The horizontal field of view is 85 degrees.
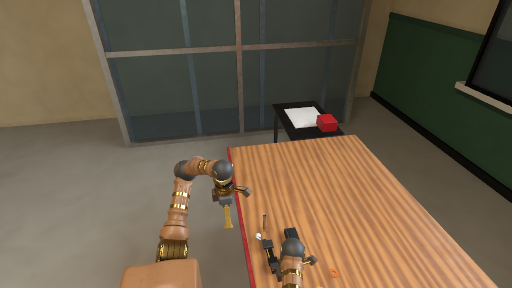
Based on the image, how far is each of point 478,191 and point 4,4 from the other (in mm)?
5996

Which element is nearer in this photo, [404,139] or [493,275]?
[493,275]

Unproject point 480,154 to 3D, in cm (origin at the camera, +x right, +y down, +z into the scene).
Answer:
(255.2, 11.9, 320.4)

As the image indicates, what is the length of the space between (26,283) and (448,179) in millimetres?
4161

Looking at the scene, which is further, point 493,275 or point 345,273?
point 493,275

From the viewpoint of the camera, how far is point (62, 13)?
12.063ft

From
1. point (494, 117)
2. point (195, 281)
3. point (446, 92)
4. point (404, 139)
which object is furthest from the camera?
point (404, 139)

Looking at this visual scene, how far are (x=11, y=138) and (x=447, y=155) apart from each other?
596.2 centimetres

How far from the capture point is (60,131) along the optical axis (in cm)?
418.7

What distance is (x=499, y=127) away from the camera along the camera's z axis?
9.714 feet

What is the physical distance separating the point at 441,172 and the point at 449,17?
189.5cm

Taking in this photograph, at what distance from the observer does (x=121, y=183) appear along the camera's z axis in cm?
318.6

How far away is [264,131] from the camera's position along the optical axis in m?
4.05

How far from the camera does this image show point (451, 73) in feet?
11.39

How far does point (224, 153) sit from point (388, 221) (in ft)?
7.80

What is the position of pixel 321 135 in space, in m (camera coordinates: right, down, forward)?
(0.642, -0.083, 2.764)

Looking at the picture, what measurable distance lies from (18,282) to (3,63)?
317.3cm

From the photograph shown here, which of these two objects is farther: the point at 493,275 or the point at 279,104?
the point at 279,104

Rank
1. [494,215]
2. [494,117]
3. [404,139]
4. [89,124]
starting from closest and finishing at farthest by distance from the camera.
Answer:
[494,215] < [494,117] < [404,139] < [89,124]

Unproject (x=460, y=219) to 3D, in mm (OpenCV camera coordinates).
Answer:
(1966, 726, 2710)

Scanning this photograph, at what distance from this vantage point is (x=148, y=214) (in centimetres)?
279.0

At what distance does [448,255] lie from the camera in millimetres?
1445

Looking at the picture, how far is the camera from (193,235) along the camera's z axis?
8.435 feet
